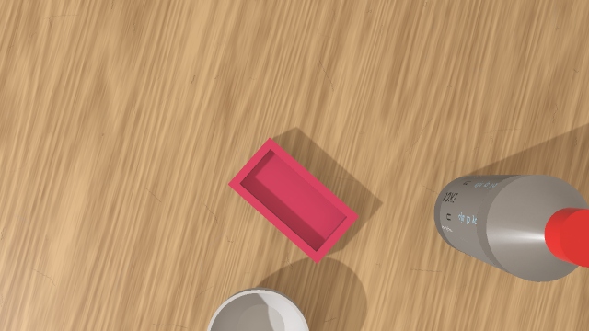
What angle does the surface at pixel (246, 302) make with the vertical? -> 53 deg
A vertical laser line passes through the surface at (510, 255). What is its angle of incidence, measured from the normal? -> 54 deg
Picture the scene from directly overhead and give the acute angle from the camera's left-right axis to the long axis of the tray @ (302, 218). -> 42 deg
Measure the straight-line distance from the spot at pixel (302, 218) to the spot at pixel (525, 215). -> 0.17 m
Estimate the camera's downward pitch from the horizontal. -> 88 deg
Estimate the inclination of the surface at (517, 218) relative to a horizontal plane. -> 54 deg
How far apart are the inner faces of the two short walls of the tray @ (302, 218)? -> 0.08 m
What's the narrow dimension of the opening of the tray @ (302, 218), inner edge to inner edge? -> 0.04 m
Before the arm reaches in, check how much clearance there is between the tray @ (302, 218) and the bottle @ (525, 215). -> 0.07 m
